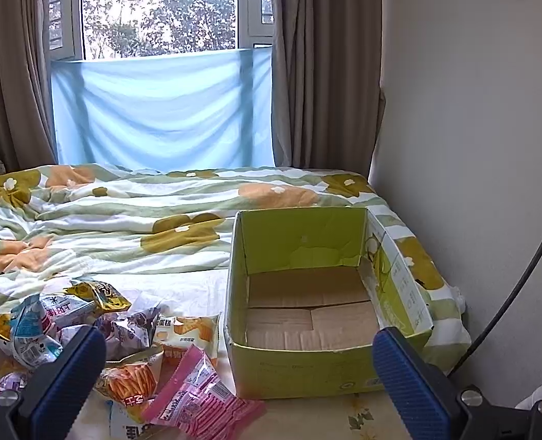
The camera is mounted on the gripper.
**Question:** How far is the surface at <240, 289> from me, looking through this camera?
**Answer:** 48.4 cm

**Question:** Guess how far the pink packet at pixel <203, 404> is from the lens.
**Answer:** 32.0 cm

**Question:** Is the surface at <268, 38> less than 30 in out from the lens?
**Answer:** no

